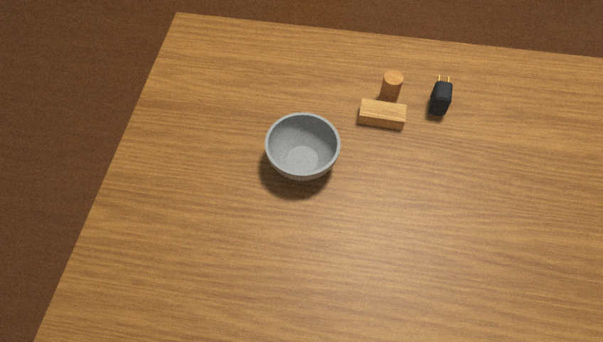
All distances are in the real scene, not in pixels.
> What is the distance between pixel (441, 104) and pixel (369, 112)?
96 mm
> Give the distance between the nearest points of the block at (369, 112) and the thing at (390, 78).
11 mm
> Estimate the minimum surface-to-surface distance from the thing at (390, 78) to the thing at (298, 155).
101 mm
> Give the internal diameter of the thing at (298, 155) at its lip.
84 mm
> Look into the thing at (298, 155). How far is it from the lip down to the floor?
38 mm
